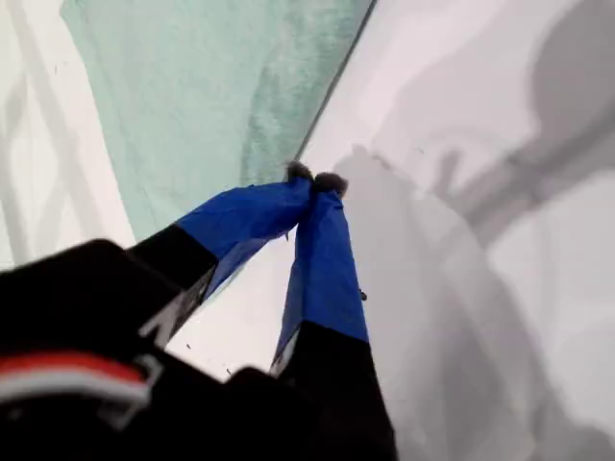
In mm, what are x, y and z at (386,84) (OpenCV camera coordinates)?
(29, -53, 170)

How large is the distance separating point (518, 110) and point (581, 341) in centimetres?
7.0

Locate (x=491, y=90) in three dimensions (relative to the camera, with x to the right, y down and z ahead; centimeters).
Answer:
(5.7, -4.3, 14.6)

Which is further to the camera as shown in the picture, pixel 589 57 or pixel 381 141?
pixel 381 141

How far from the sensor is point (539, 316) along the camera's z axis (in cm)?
14.6

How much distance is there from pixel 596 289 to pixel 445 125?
0.07m

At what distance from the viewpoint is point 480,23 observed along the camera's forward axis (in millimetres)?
145

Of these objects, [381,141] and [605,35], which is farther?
[381,141]

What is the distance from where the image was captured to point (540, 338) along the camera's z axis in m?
0.15

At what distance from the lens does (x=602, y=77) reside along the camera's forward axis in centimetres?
12.6

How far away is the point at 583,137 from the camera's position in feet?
0.43

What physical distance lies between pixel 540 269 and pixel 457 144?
0.05 meters

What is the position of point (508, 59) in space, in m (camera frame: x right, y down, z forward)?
(0.061, -0.051, 0.141)

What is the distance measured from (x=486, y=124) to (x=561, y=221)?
0.121 feet

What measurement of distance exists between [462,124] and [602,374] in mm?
85

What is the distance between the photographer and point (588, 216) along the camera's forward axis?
13.3 cm

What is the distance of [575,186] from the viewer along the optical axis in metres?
0.14

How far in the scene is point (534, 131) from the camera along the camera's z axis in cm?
13.9

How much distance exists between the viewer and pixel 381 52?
0.556 ft

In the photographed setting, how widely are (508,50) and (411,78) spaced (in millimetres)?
32
